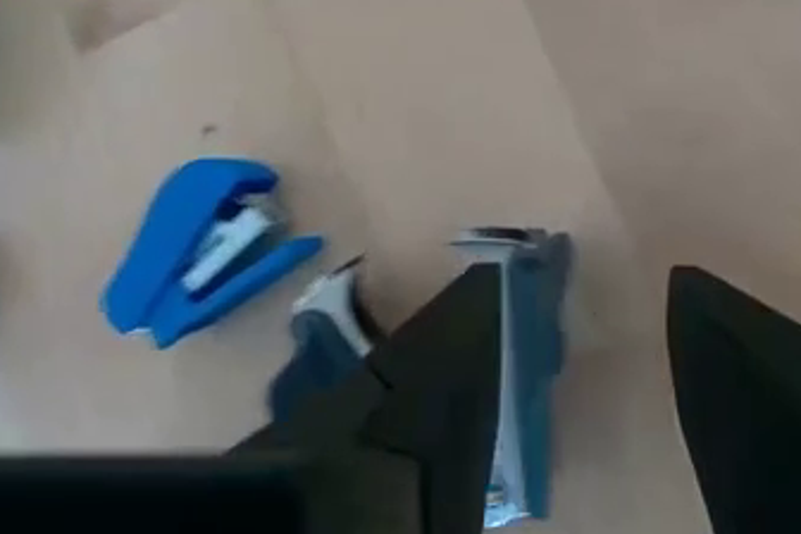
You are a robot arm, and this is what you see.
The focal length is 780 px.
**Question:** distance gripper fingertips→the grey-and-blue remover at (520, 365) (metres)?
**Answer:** 0.026

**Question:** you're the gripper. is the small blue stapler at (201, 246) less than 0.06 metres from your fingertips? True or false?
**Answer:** false

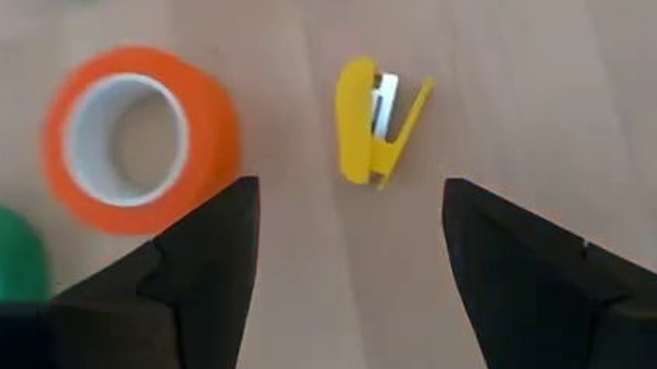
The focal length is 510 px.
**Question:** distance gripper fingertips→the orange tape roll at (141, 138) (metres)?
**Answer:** 0.107

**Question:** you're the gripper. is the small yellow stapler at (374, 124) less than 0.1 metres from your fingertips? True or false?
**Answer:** true

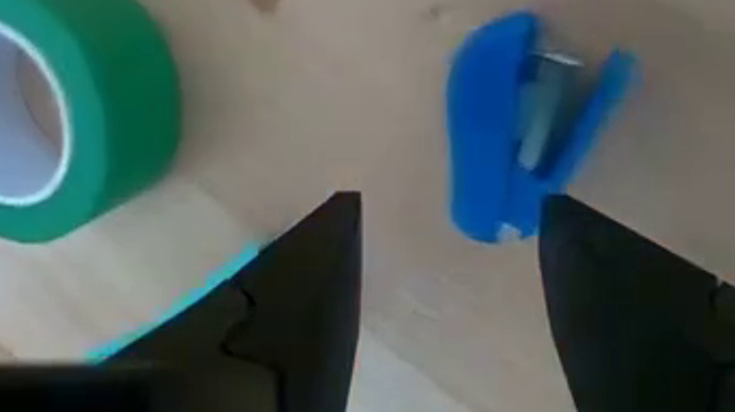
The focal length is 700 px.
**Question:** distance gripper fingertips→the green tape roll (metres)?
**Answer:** 0.115

